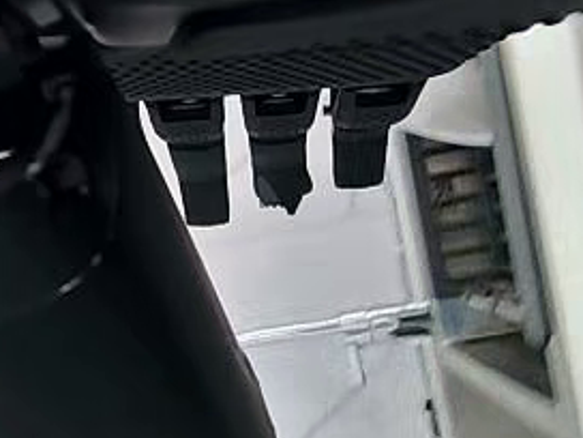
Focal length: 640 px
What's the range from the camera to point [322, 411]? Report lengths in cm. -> 82.9 centimetres.
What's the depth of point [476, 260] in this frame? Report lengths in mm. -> 681 millimetres.
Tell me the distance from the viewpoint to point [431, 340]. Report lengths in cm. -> 70.7 centimetres.
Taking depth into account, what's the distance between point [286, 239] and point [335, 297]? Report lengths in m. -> 0.097 metres.
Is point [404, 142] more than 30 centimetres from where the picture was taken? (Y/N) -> Y.
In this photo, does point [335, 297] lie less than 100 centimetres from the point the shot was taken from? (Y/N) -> Y.
